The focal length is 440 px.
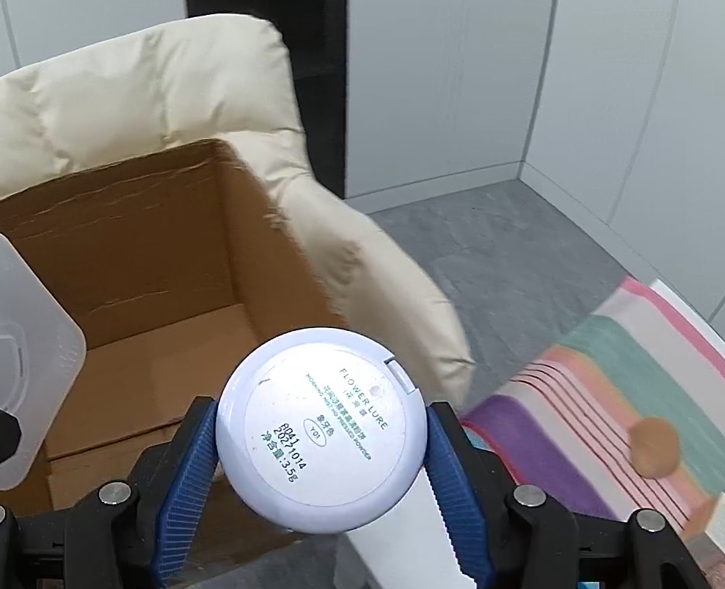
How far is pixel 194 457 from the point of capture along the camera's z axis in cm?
8.9

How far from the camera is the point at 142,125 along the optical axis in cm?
48.7

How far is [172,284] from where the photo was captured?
0.453 meters

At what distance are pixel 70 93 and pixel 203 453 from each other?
0.544 meters

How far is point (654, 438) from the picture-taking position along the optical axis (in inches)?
13.51

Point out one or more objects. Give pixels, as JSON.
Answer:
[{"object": "striped colourful cloth", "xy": [693, 387]}]

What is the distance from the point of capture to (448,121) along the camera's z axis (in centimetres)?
126.2

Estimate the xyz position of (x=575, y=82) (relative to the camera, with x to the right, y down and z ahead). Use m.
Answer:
(0.711, -0.680, 1.189)

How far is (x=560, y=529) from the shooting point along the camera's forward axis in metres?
0.067

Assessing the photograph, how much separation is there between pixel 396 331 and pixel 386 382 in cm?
28.5

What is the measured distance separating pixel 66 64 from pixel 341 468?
58.7 cm

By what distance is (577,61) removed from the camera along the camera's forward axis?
3.755 ft

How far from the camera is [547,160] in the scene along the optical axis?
1431mm

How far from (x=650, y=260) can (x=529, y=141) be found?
0.625m

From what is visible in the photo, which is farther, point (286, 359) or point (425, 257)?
point (425, 257)

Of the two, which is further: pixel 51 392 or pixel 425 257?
pixel 425 257

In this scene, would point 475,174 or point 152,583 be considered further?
point 475,174

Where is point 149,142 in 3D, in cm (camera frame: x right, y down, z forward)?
(-27.7, -20.3, 50.7)
